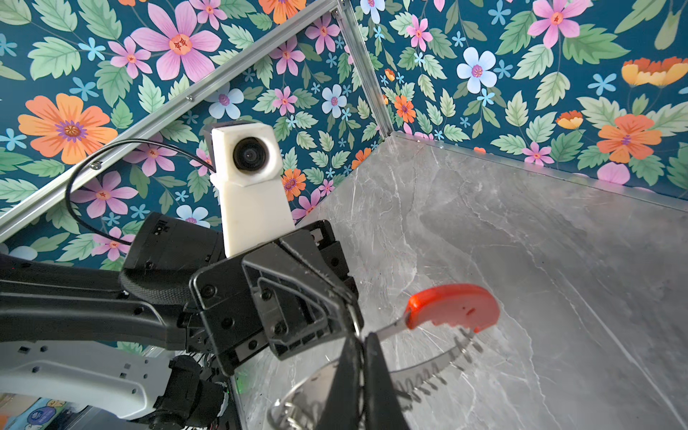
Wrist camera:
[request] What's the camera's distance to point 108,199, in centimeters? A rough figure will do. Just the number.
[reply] 52
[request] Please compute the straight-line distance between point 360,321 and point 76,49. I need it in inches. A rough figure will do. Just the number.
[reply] 26
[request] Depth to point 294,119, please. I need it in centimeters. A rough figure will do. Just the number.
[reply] 69
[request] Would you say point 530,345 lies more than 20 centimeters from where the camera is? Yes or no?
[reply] yes
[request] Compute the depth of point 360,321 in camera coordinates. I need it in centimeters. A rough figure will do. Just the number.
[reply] 11
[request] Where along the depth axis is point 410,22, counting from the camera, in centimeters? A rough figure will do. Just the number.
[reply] 54
